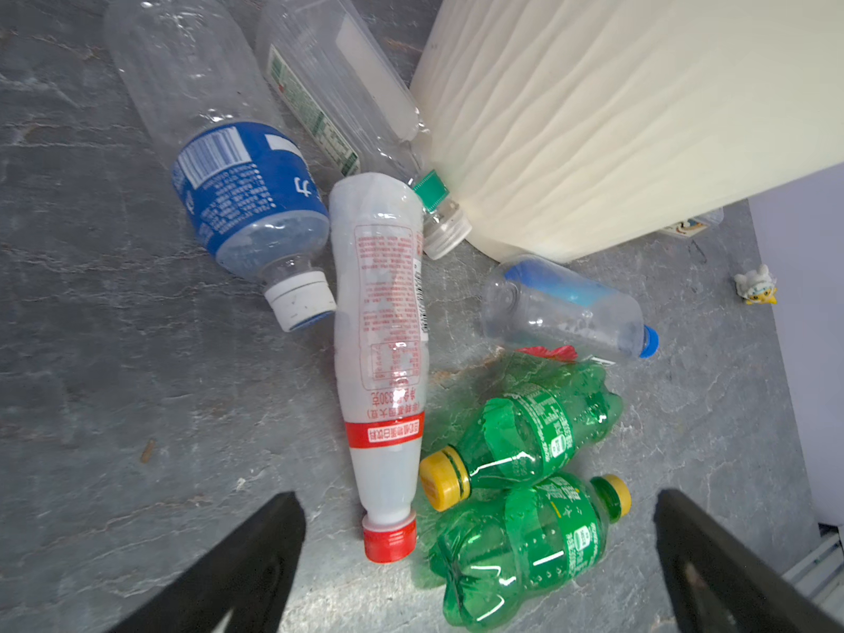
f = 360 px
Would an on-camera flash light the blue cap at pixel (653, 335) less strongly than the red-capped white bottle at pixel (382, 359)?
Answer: Yes
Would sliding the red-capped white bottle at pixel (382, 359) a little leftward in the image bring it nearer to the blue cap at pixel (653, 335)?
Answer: No
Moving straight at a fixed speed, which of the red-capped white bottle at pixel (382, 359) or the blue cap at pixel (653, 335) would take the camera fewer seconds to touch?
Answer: The red-capped white bottle
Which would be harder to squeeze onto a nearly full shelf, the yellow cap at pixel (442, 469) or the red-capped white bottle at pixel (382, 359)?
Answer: The red-capped white bottle
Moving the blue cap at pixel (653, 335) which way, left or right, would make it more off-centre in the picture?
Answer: Right
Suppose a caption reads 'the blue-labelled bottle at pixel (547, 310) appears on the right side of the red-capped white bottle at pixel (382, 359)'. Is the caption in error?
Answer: No
